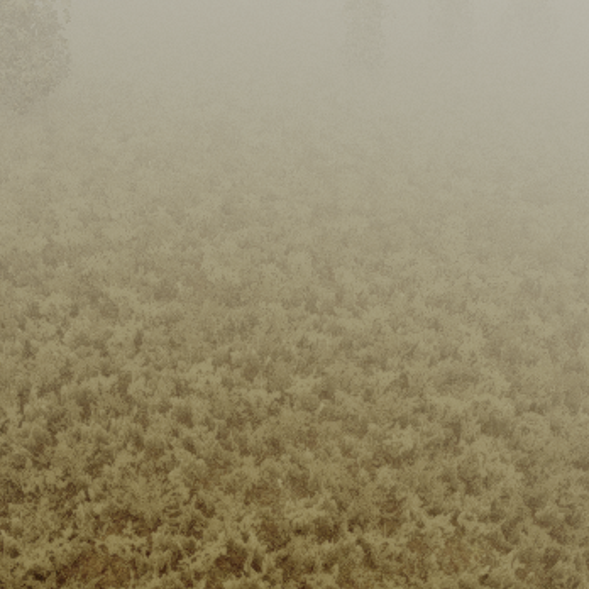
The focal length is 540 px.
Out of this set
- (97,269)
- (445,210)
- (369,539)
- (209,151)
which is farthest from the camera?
(209,151)

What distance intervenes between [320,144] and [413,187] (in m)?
3.28

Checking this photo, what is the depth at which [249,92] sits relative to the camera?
20933mm

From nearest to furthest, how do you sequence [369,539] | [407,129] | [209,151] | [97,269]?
[369,539]
[97,269]
[209,151]
[407,129]

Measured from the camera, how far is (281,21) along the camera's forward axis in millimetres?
30139

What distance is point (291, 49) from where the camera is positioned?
24.0 m

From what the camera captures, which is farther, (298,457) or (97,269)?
(97,269)

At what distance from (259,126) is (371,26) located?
310 inches

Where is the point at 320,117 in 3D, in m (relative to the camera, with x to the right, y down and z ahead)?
(0.82, -5.63, 18.72)

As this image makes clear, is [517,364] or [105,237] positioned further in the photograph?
[105,237]

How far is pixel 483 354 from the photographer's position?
9.73 metres

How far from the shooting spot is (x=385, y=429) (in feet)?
25.3

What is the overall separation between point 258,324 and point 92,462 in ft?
13.0

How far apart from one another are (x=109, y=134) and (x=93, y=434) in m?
10.9

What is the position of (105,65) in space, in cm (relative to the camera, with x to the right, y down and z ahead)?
(-668, -788, 2012)

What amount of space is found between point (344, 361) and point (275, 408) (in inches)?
61.4

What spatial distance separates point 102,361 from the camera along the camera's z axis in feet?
27.3

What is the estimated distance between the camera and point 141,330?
29.8ft

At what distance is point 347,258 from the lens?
11438 mm

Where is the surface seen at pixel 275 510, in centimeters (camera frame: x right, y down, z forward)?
(-26, 283, 674)

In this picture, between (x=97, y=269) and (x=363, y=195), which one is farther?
(x=363, y=195)

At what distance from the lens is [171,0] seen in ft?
101

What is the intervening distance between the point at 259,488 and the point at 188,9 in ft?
98.0
